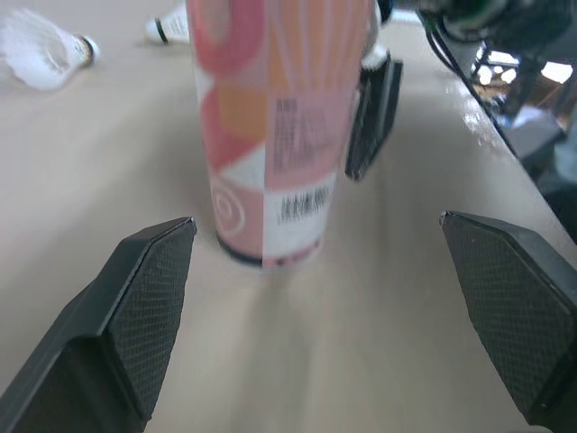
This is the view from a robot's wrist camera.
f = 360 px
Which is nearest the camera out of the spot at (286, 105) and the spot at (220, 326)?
The spot at (286, 105).
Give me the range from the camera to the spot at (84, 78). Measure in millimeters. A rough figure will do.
370 millimeters.
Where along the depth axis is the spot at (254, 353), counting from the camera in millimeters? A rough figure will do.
149 millimeters.
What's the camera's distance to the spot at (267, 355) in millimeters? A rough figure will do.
148 millimeters.
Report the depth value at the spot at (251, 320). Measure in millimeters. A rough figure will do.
161 millimeters.
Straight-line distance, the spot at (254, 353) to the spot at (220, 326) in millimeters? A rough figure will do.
20 millimeters.
